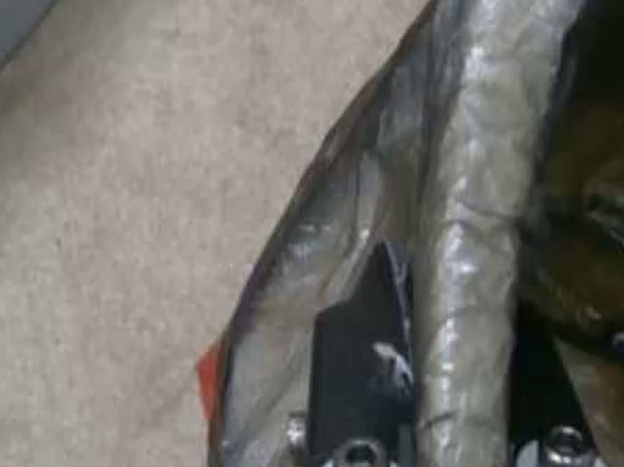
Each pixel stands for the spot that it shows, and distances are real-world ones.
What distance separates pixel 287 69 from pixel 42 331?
0.263m

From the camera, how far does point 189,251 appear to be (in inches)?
20.41

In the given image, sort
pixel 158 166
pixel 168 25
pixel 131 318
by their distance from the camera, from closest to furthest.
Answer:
pixel 131 318 → pixel 158 166 → pixel 168 25

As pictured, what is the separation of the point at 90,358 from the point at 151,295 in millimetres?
55

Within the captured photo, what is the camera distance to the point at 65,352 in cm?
48.0

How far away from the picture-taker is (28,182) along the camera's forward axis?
0.548 meters

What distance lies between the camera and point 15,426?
455 mm

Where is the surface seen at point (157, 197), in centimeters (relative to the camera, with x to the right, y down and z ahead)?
(-12.2, -2.1, 54.2)

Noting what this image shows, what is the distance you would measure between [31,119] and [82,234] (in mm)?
106

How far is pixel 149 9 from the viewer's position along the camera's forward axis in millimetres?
639

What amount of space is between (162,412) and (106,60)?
10.46 inches

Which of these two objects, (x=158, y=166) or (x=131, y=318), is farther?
(x=158, y=166)

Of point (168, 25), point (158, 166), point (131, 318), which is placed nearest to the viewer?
point (131, 318)

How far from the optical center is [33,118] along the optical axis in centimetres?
57.8

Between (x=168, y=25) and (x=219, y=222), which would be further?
(x=168, y=25)

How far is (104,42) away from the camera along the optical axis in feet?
2.026

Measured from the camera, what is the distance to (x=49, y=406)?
46.2 centimetres

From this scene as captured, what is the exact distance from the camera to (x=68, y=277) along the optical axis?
1.666 feet

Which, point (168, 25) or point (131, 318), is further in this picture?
point (168, 25)

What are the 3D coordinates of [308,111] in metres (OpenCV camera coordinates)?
(-0.003, -0.077, 0.582)

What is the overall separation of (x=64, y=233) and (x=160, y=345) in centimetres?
11.0

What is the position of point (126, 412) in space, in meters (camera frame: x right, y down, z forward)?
(-0.126, 0.092, 0.460)

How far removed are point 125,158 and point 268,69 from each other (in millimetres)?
137
